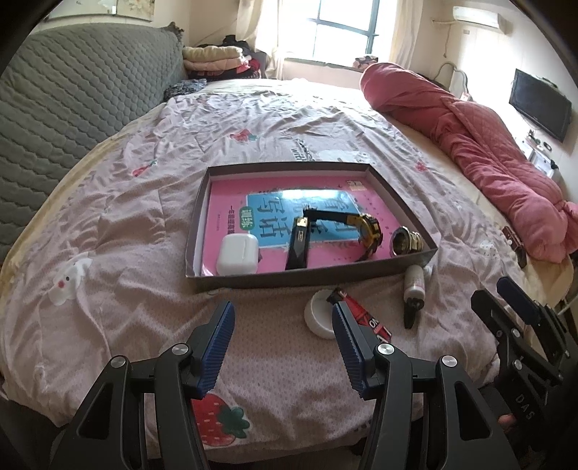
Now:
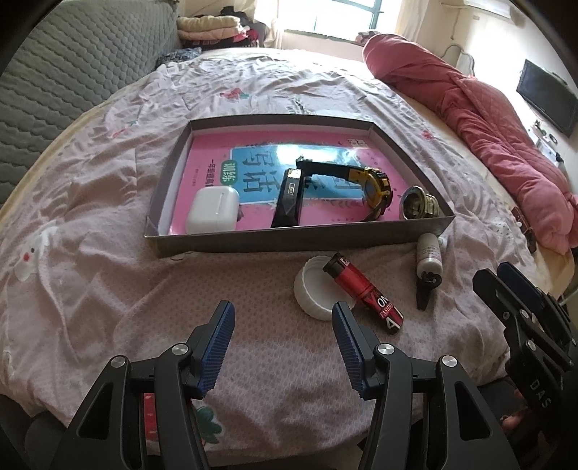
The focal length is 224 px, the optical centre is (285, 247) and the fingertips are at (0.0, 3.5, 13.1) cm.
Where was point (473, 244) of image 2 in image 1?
[457, 270]
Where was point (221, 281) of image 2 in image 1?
[247, 311]
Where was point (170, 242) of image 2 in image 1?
[207, 281]
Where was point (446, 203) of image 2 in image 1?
[431, 237]
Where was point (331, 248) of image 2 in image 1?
[333, 283]
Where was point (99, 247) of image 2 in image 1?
[138, 281]
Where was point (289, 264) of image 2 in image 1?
[300, 297]
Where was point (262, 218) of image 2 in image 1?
[278, 260]
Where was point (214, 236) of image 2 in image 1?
[242, 277]
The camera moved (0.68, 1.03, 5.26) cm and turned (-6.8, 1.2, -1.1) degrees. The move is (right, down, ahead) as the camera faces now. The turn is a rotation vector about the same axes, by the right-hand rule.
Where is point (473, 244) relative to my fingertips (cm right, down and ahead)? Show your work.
In image 1: (457, 270)
Lens distortion: too large to triangulate
Estimated depth ≈ 20.7 cm
Right of the camera ≈ 23.8 cm
Down from the camera ≈ -0.4 cm
Offset = (right, down, depth) − fingertips = (23.8, -0.4, 20.7) − (0.0, 3.5, 13.1) = (23.8, -3.9, 7.6) cm
Is that point where the fingertips would close? no
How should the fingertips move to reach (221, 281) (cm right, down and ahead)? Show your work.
In image 1: (247, 311)
Lens distortion: too large to triangulate
Estimated depth ≈ 16.6 cm
Right of the camera ≈ -4.9 cm
Down from the camera ≈ 2.6 cm
Offset = (right, down, depth) − fingertips = (-4.9, 2.6, 16.6) − (0.0, 3.5, 13.1) = (-4.9, -0.9, 3.5) cm
Is that point where the fingertips would close? no
